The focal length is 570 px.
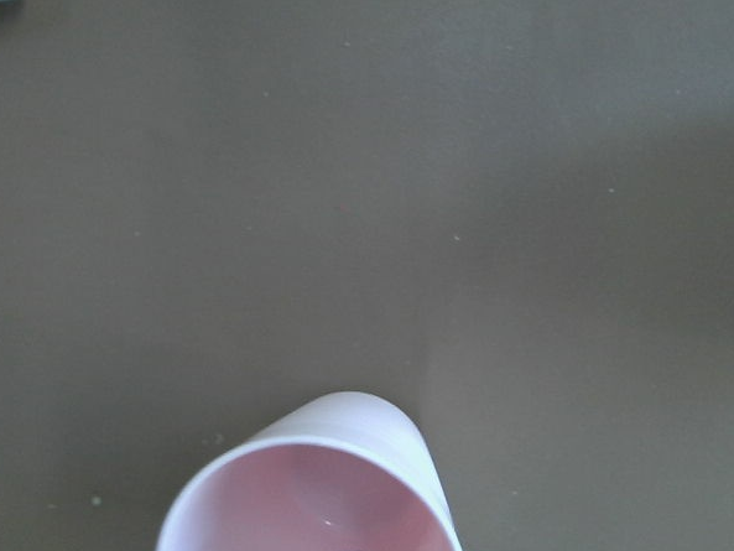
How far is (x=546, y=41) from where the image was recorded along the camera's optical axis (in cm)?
20.9

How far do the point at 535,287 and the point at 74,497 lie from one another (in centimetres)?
19.6

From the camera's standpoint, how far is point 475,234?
0.21 metres

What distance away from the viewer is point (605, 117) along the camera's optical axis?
210 mm

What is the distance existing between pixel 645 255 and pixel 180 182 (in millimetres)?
176

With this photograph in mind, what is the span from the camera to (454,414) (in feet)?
0.72

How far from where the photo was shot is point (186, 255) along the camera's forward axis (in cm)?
21.6

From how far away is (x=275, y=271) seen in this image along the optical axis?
216mm

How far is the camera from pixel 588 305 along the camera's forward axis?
21.5 cm

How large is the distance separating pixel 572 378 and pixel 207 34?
18.7 centimetres

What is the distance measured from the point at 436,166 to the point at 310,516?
14.0cm

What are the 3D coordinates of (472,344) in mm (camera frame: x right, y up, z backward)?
(40, -26, -217)

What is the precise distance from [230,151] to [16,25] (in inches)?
3.66

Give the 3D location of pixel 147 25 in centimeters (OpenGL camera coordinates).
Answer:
(-8.1, 9.3, -21.1)

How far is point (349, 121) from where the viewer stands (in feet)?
0.69

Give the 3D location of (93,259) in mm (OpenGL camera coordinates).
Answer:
(-104, 6, -217)

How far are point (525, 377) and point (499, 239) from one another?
0.174 ft

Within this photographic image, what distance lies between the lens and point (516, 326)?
21.6cm
